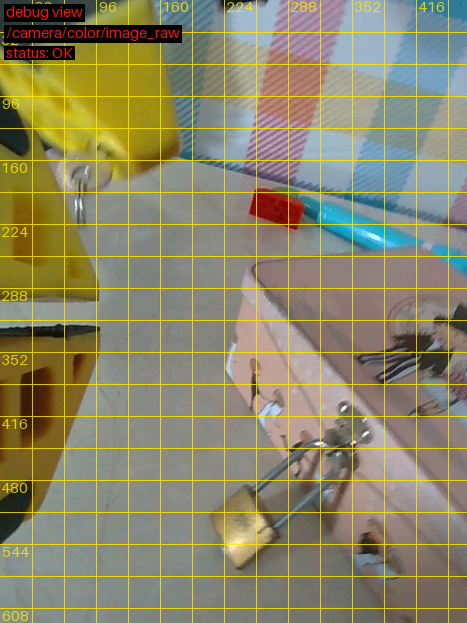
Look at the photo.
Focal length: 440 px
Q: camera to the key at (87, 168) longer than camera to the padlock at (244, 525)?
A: No
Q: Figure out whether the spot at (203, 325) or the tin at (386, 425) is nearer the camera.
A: The tin at (386, 425)
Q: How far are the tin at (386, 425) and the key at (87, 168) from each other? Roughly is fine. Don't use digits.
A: One hundred fifty-eight millimetres
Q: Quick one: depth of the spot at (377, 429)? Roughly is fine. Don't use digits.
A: One hundred ninety-three millimetres
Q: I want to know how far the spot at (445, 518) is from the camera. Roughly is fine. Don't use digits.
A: One hundred sixty-eight millimetres
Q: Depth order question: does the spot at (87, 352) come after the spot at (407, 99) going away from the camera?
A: No
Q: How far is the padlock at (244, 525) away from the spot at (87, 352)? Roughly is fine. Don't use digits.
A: One hundred sixty-four millimetres
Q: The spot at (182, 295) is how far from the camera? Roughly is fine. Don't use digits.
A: Three hundred eighty-two millimetres
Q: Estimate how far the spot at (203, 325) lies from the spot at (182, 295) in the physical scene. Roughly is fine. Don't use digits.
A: Forty-two millimetres
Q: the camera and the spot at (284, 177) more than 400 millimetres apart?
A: Yes
